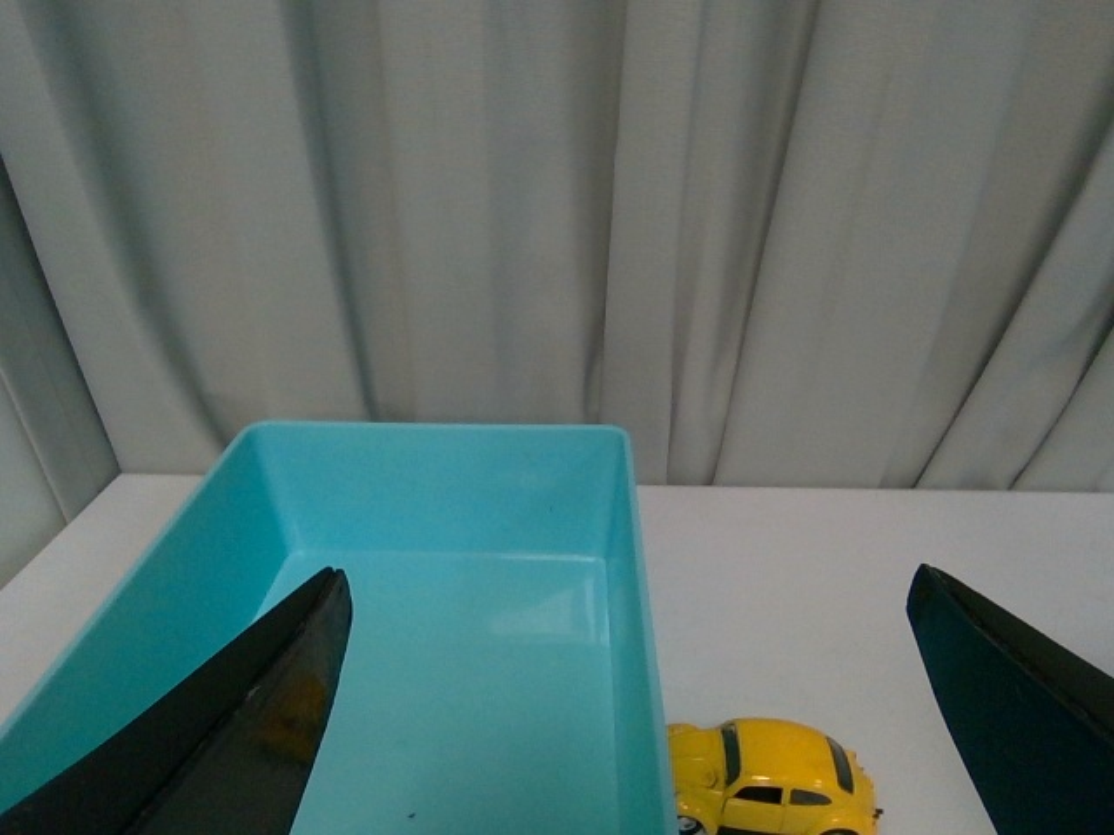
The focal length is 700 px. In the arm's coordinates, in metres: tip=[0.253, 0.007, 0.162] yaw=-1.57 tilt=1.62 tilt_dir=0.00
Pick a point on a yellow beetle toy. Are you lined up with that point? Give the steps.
Yellow beetle toy: at (775, 785)
Spot straight below the gripper: below the image
Gap right in the image ≈ 0.091 m
Gap up in the image ≈ 0.113 m
Image right, in the arm's axes = (cos(yaw), sin(yaw)) = (cos(-1.57), sin(-1.57)) = (0.001, -1.000)
Image up, in the arm's axes = (-sin(yaw), cos(yaw)) = (1.000, 0.001)
Move = gap right · image right + gap up · image up = 0.091 · (0.001, -1.000) + 0.113 · (1.000, 0.001) = (0.113, -0.091) m
New position = tip + move = (0.253, 0.007) + (0.113, -0.091) = (0.366, -0.084) m
Length of the move = √(0.113² + (-0.091)²) = 0.145 m
Lined up (within 0.02 m)? 0.145 ≥ 0.02, so no
